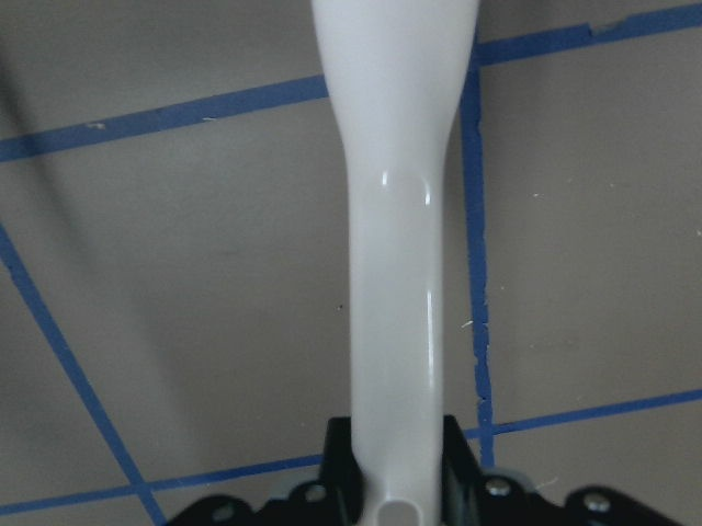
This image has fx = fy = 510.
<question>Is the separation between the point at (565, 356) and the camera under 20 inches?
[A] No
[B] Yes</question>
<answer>[B] Yes</answer>
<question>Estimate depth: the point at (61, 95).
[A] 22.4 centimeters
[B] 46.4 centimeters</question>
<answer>[A] 22.4 centimeters</answer>
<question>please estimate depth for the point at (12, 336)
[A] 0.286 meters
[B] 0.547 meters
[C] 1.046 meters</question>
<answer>[A] 0.286 meters</answer>
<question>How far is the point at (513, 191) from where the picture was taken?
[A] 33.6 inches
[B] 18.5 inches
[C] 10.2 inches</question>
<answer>[C] 10.2 inches</answer>
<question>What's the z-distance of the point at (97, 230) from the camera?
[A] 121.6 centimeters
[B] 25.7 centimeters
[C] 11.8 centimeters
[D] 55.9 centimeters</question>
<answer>[B] 25.7 centimeters</answer>
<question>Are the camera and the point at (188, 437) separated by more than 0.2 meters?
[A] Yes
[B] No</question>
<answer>[A] Yes</answer>
